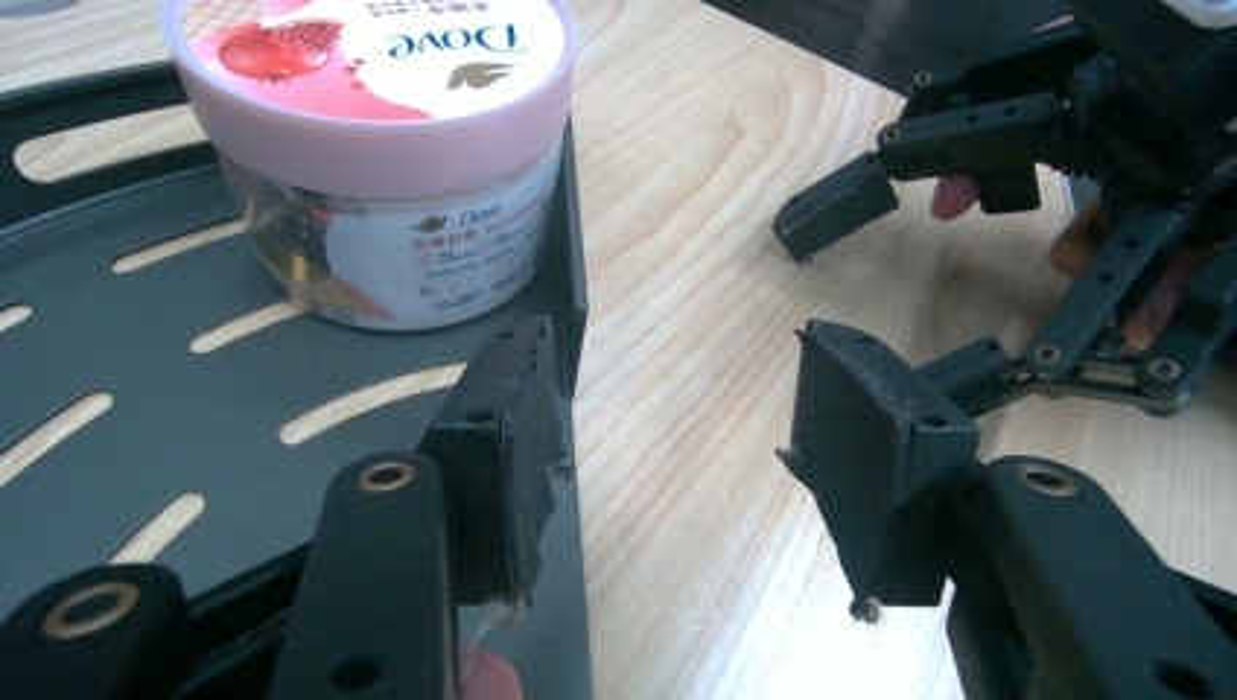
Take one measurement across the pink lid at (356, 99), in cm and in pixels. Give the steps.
True size ≈ 8.4 cm
Endpoints: (191, 99), (567, 99)
Size in the image = 567 - 191 = 376 px
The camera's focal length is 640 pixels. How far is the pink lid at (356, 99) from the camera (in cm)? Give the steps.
Depth = focal length × true size / size in the image = 640 × 8.4 / 376 = 14.3 cm
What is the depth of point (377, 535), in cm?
6.2
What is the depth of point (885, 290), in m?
0.235
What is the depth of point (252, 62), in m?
0.138
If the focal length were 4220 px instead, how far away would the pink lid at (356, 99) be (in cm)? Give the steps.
Depth = focal length × true size / size in the image = 4220 × 8.4 / 376 = 94.3 cm
